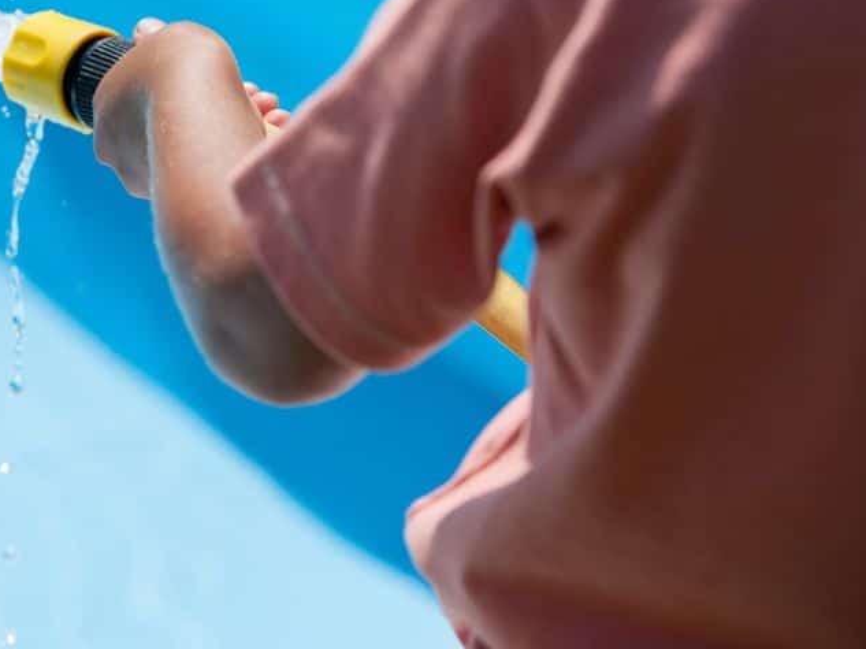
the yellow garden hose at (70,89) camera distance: 112.0 centimetres.
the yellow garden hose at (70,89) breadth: 3.4 centimetres.
